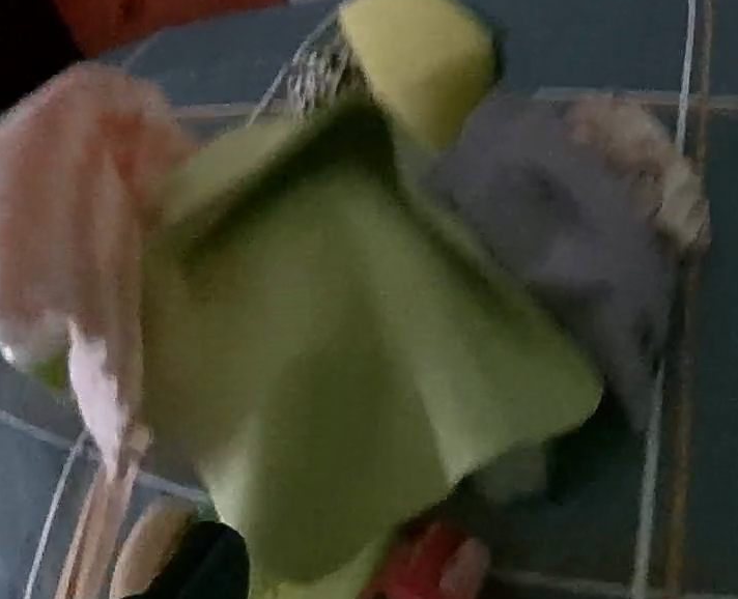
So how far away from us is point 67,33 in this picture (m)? 0.621 meters.
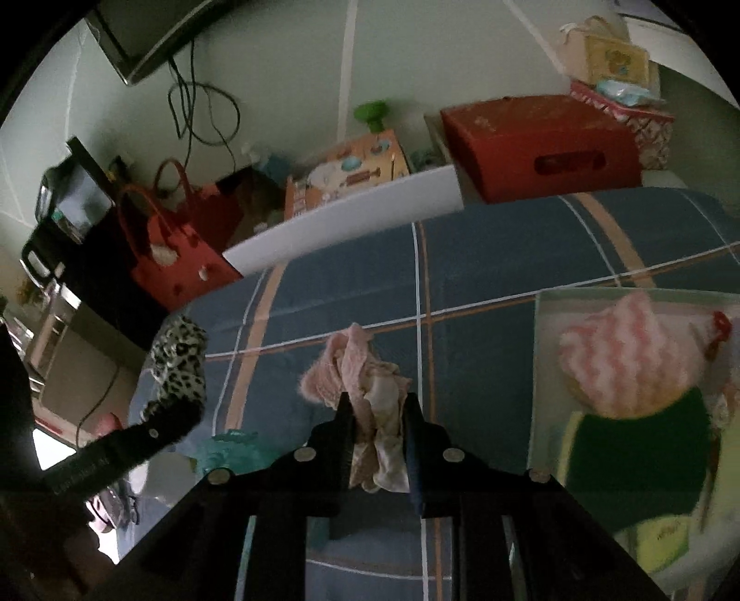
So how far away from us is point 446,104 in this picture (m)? 0.469 meters.
